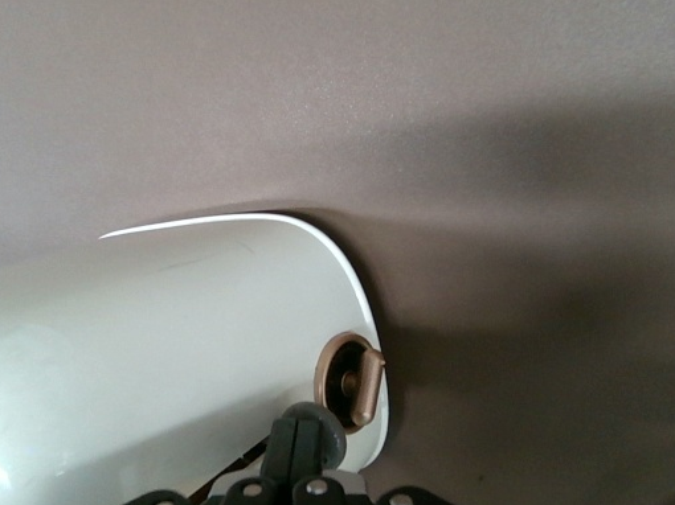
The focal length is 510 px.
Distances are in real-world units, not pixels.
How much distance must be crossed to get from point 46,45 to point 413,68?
0.900ft

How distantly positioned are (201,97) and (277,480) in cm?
20.9

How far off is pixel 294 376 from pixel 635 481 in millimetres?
133

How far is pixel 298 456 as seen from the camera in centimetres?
12.8

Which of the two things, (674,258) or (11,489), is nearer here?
(11,489)

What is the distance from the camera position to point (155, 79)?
0.935ft

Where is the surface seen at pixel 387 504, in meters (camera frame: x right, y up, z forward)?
(0.010, -0.052, 0.103)

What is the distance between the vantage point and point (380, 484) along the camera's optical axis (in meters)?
0.265

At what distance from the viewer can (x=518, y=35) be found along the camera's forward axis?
0.172 m

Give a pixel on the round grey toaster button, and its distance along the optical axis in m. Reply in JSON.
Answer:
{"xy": [332, 440], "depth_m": 0.145}

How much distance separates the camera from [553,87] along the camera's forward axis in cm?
17.0

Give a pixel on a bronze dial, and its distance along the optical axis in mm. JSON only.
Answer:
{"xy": [352, 376], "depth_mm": 200}

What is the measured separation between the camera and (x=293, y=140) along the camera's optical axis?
0.786ft

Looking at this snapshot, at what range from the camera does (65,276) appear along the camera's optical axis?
17.0 centimetres

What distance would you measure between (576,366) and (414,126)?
0.362ft

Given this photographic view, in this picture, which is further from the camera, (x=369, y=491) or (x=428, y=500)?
(x=369, y=491)

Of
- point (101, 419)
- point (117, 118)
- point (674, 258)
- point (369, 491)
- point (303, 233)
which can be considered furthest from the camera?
point (117, 118)

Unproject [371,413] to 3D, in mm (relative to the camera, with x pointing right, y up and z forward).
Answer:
(13, -62, 195)

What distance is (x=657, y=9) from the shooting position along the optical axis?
5.85 inches
